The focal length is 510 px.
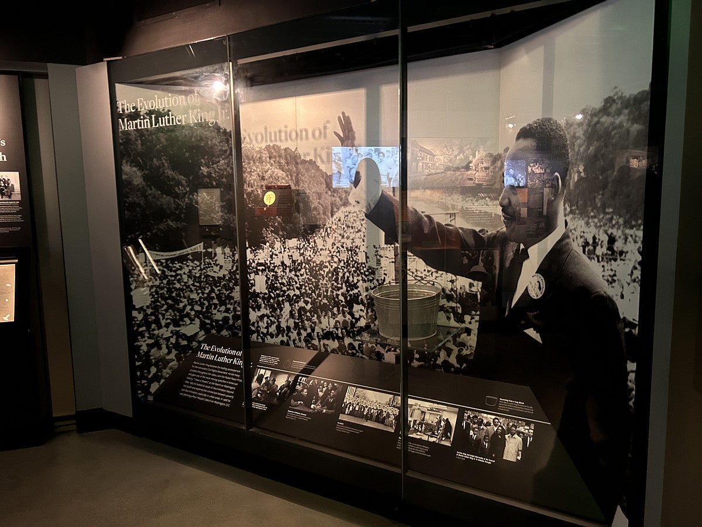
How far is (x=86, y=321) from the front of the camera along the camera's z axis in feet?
11.9

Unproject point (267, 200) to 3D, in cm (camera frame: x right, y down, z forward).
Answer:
(-48, -36, 296)

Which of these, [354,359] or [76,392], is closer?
[354,359]

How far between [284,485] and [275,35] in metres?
2.50

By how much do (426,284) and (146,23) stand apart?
7.64ft

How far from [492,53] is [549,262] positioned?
3.19 ft

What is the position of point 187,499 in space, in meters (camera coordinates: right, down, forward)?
(-0.90, 1.30, 2.81)

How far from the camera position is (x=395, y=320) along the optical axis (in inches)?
103

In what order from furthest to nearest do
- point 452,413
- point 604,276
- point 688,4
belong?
point 452,413
point 604,276
point 688,4

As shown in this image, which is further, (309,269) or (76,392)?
(76,392)

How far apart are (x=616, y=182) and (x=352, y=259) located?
1344 millimetres

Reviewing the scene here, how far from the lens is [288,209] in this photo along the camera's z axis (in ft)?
9.61

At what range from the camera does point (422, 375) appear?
103 inches

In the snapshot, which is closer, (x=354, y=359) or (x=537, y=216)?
(x=537, y=216)

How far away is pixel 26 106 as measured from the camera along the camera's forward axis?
11.2 feet

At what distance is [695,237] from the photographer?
1735 mm

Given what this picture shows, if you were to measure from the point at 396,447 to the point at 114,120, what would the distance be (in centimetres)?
268

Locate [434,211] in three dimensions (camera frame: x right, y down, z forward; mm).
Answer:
(402, -249, 2457)

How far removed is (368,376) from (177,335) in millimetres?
1371

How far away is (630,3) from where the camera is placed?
6.01 ft

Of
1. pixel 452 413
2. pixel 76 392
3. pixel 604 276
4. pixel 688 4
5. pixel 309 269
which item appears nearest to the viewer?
pixel 688 4

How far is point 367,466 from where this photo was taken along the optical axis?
8.77 feet

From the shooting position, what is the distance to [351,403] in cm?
284
